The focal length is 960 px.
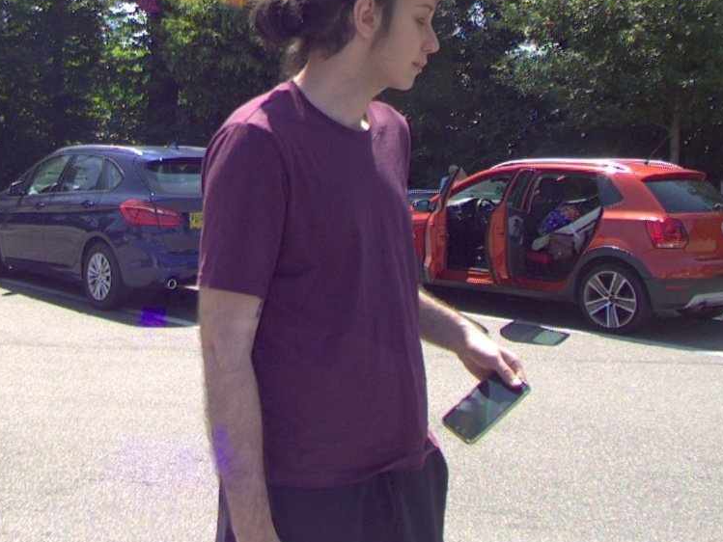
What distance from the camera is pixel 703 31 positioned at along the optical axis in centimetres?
1724

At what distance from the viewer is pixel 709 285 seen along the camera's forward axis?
28.7ft

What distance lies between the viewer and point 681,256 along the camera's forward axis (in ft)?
28.9

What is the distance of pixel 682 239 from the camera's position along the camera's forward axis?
899cm

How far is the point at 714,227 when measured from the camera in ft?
29.6
